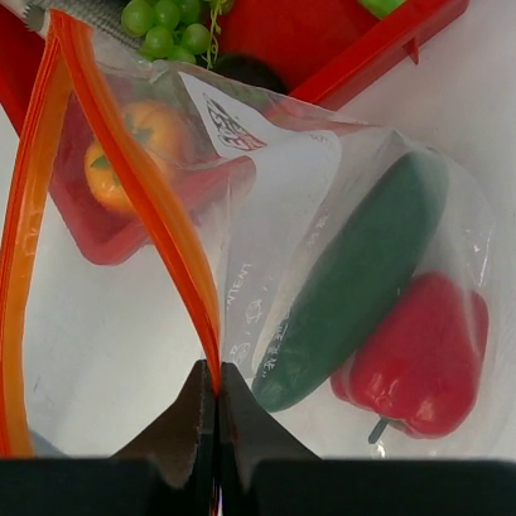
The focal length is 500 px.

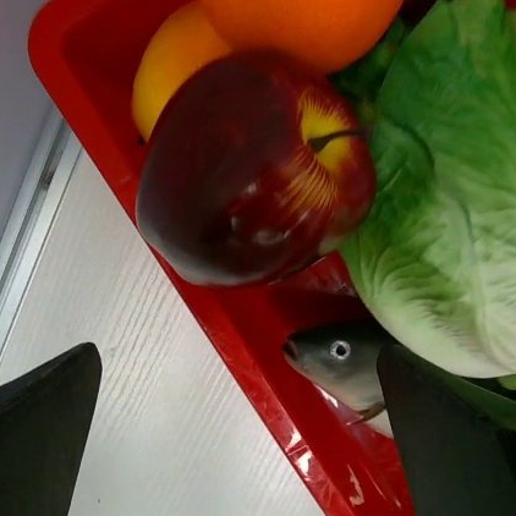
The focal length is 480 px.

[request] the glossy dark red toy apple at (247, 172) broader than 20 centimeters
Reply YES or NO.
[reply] NO.
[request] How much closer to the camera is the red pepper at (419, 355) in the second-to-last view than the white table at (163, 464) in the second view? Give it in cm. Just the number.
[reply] 4.4
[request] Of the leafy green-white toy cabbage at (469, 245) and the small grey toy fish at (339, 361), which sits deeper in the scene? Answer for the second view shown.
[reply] small grey toy fish
